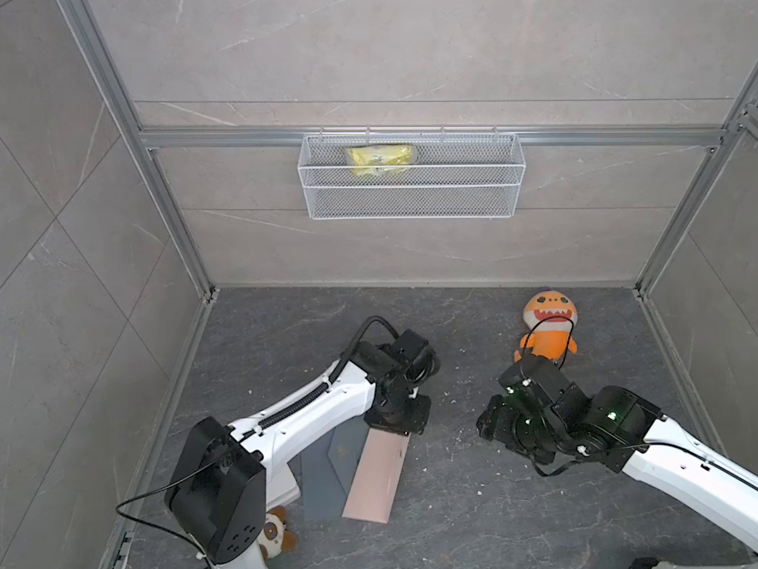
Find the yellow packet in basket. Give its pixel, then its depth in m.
(382, 161), 0.853 m
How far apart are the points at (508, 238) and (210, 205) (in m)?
0.726
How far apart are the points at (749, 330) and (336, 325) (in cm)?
89.3
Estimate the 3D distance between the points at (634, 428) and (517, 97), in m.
0.684
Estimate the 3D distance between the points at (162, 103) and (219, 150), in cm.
12.7
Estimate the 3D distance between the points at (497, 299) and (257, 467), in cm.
88.2
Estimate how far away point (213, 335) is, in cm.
113.9
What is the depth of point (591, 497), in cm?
88.0
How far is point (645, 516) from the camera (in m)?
0.860
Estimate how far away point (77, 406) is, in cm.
80.3
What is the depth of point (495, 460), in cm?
92.8
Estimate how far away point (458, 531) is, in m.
0.839
